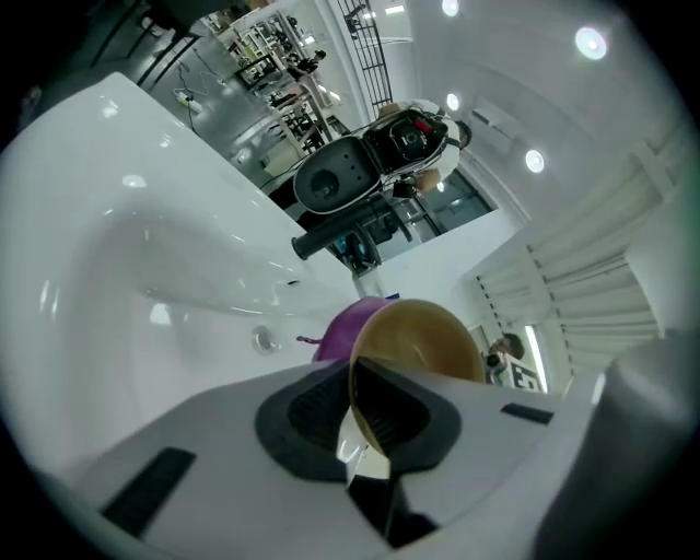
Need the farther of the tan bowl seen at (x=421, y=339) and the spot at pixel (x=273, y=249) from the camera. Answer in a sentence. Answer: Looking at the tan bowl seen at (x=421, y=339) and the spot at pixel (x=273, y=249), the one further back is the spot at pixel (x=273, y=249).
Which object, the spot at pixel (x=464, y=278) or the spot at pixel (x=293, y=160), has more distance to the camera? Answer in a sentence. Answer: Looking at the spot at pixel (x=464, y=278) and the spot at pixel (x=293, y=160), the one further back is the spot at pixel (x=464, y=278).
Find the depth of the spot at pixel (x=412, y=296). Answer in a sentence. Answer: The range from the camera to the spot at pixel (x=412, y=296) is 3.16 m.
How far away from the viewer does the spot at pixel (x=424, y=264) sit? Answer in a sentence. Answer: From the viewpoint of this photo, the spot at pixel (x=424, y=264) is 3.22 m away.
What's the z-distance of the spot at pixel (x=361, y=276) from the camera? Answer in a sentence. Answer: The range from the camera to the spot at pixel (x=361, y=276) is 3.52 m.
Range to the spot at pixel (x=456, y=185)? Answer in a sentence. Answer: The z-distance from the camera to the spot at pixel (x=456, y=185) is 3.58 m.
